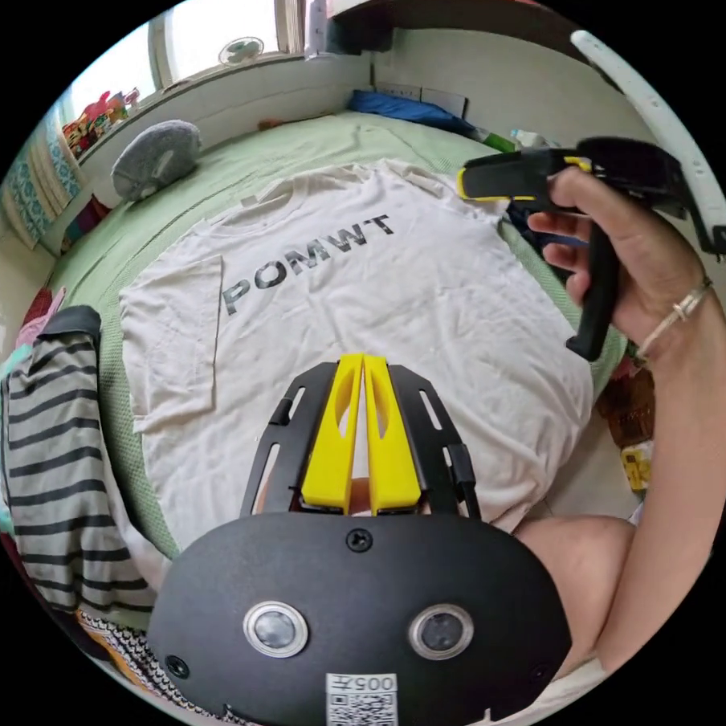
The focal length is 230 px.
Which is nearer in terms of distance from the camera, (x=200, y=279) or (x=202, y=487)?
(x=202, y=487)

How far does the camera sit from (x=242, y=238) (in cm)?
35.1

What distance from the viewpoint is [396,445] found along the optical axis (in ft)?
0.25

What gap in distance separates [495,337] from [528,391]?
81 millimetres

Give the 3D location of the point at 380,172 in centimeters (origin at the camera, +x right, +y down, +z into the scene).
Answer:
(3.9, -42.9, 40.5)

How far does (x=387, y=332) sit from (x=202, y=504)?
31.1 cm

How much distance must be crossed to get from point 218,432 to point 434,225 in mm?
447

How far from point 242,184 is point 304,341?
624 mm

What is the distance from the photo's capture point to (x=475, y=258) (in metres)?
0.31

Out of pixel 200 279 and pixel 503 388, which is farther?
pixel 200 279

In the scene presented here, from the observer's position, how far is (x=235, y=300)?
0.30m

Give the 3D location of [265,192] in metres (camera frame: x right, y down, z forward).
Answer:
(-0.210, -0.369, 0.382)

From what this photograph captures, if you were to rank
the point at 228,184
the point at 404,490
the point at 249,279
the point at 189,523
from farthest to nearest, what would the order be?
the point at 228,184 > the point at 249,279 > the point at 189,523 > the point at 404,490

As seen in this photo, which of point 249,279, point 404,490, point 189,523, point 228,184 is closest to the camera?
point 404,490

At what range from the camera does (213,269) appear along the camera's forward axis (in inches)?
12.66

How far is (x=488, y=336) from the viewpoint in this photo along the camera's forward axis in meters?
0.26

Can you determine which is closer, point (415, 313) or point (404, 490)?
point (404, 490)

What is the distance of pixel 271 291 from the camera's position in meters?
0.30

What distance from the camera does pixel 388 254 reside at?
313 millimetres

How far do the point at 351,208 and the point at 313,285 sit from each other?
19.2 cm

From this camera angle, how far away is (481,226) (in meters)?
0.33

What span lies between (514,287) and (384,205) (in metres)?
0.27

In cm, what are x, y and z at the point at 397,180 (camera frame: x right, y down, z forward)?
(7.3, -39.1, 39.2)
